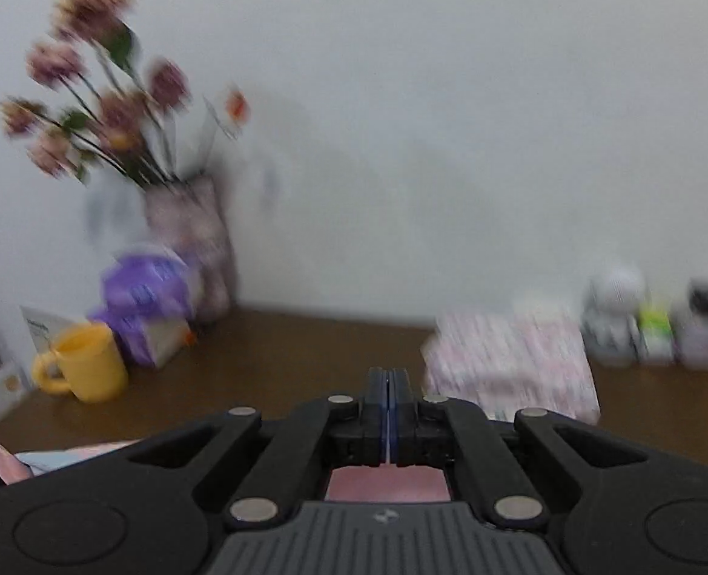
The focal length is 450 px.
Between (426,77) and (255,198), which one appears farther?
(255,198)

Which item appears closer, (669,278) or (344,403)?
(344,403)

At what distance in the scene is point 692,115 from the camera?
453mm

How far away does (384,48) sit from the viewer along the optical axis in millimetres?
563

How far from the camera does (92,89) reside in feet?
2.309

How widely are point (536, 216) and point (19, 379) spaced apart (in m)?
1.846

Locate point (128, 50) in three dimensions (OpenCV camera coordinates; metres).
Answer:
(-0.259, -0.259, 0.411)

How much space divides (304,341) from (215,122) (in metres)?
0.384

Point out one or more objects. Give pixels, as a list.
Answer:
- garment [386, 485]

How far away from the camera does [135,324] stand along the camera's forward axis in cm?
59.7

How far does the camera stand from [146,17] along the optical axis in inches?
25.65

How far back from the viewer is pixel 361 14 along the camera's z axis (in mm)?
551

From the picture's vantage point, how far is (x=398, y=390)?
11.2cm

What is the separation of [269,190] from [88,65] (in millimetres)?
500

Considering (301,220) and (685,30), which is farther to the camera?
(301,220)

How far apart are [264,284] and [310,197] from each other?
18.7cm

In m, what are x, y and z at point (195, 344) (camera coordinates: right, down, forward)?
(-0.252, 0.091, 0.686)

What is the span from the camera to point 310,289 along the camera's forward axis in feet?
2.486
